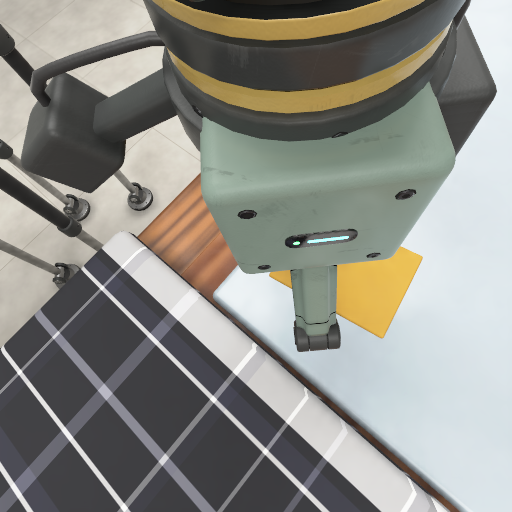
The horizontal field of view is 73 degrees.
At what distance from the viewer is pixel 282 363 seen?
31.8cm

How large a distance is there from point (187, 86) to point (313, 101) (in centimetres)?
2.8

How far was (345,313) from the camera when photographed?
0.692 feet

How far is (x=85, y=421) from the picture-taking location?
30.0cm

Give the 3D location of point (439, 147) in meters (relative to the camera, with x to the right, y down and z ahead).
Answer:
(0.035, -0.021, 0.066)

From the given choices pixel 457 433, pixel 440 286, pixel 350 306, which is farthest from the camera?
pixel 440 286

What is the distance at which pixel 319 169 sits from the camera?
0.07 metres

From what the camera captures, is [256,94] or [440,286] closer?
[256,94]

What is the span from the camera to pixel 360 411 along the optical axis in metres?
0.29

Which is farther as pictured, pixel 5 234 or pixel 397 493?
pixel 5 234

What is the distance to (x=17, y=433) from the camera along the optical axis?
0.30 meters

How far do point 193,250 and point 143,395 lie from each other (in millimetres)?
152

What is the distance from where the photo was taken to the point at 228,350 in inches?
12.07

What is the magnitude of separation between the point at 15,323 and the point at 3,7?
5.988 ft

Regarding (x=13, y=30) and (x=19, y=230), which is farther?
(x=13, y=30)

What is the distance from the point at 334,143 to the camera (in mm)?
69

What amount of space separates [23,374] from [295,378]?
0.833ft

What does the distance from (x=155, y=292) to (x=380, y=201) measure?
0.960 feet

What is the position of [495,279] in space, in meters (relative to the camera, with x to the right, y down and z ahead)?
(0.219, 0.021, 0.313)

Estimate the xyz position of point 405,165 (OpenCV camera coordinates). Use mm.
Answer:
(29, -17, 66)

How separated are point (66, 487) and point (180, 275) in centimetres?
20.1

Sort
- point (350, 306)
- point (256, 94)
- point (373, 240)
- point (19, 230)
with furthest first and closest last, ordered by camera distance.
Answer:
point (19, 230) > point (350, 306) > point (373, 240) > point (256, 94)

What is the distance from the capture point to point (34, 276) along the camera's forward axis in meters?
1.26
